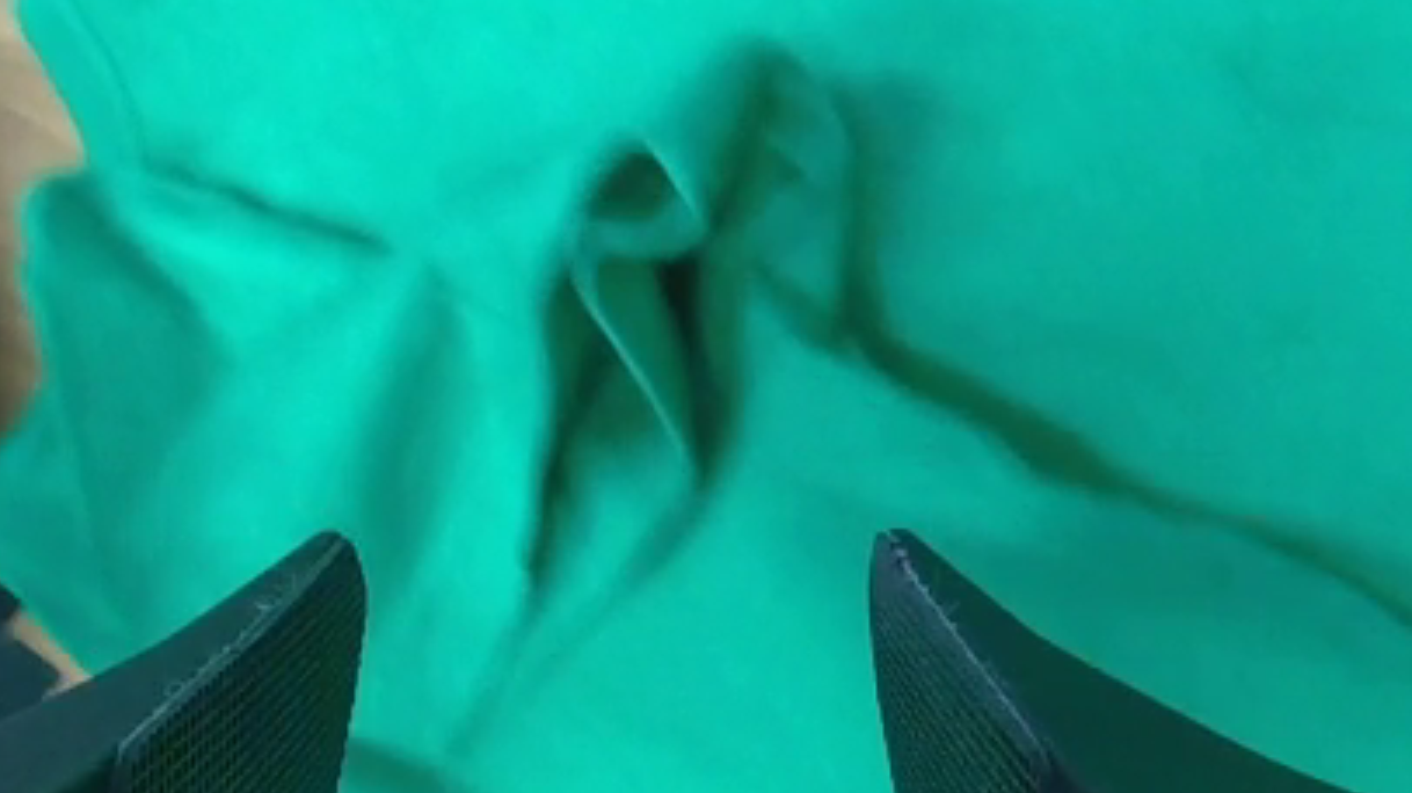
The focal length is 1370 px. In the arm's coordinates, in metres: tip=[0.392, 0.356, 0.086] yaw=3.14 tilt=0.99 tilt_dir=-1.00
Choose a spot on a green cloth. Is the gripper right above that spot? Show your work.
Green cloth: at (1076, 60)
Spot straight below the gripper: (906, 482)
Offset right in the picture ≈ 0.026 m
Offset up in the picture ≈ 0.058 m
Picture right, in the arm's axes = (cos(yaw), sin(yaw)) = (cos(3.14), sin(3.14)) = (-1.000, 0.002)
Picture up, in the arm's axes = (-sin(yaw), cos(yaw)) = (-0.002, -1.000)
Move = offset right × picture right + offset up × picture up = 0.026 × (-1.000, 0.002) + 0.058 × (-0.002, -1.000) = (-0.026, -0.058) m
Goal = tip + move = (0.392, 0.356) + (-0.026, -0.058) = (0.366, 0.298) m
Distance to move = √((-0.026)² + (-0.058)²) = 0.064 m
Lined up (within 0.02 m)? 0.064 ≥ 0.02, so no
